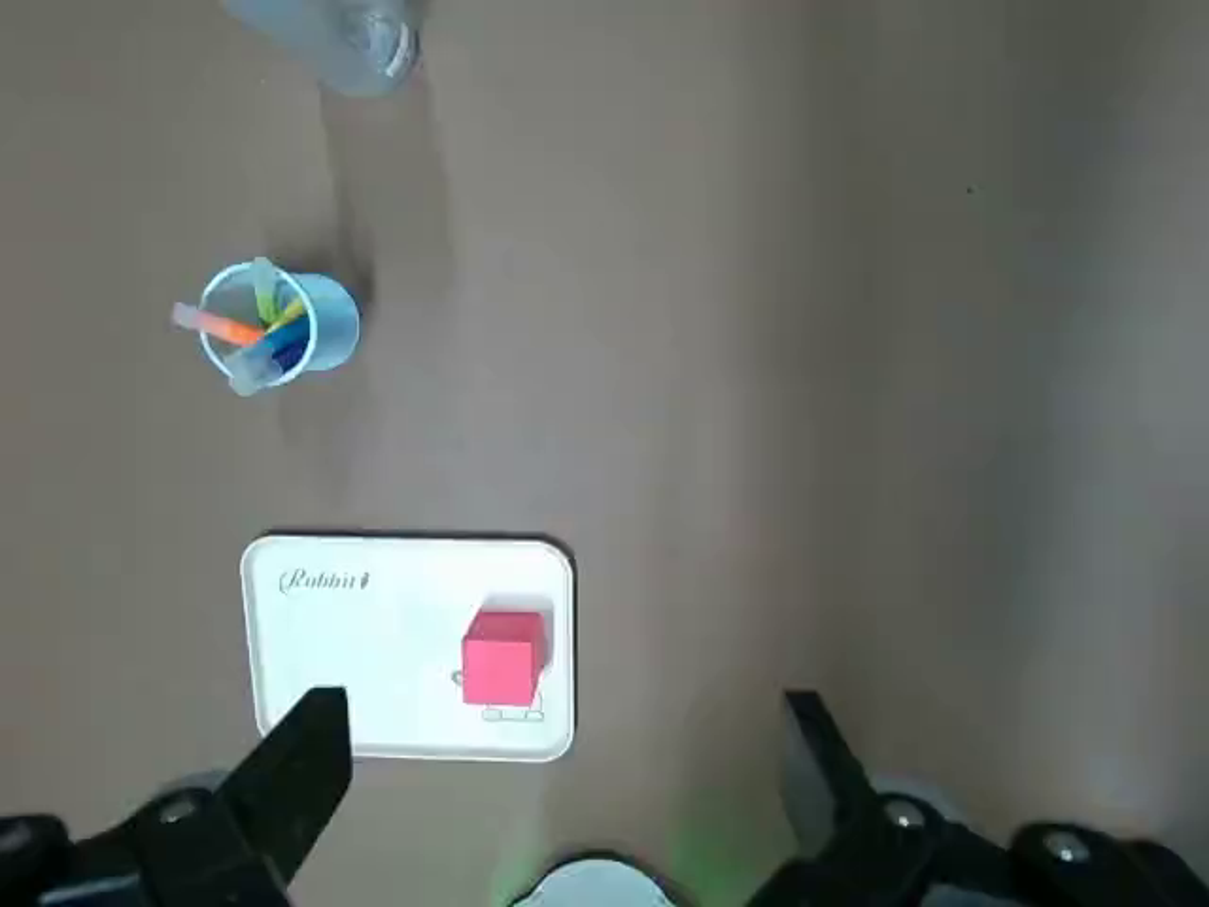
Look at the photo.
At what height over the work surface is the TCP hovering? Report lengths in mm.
489 millimetres
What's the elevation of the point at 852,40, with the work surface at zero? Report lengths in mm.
0 millimetres
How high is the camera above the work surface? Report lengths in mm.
631 millimetres
